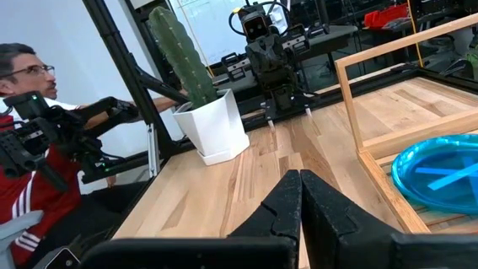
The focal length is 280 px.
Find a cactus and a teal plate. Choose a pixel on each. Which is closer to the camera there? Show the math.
Cactus: at (174, 43), depth: about 56.3 cm
Teal plate: at (465, 174), depth: about 33.9 cm
Comparison: 33.9 < 56.3
Closer: teal plate
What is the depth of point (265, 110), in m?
0.828
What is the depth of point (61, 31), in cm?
234.8
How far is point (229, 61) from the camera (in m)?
0.605
